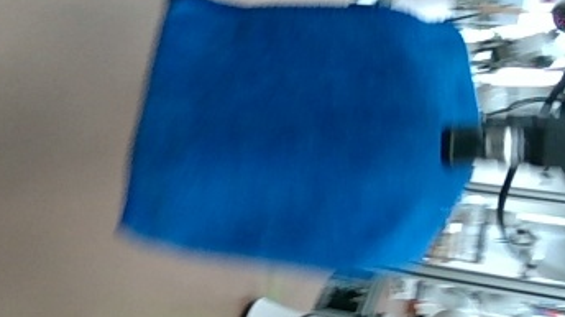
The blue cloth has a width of 15.0cm.
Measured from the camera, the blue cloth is 31.5cm away.
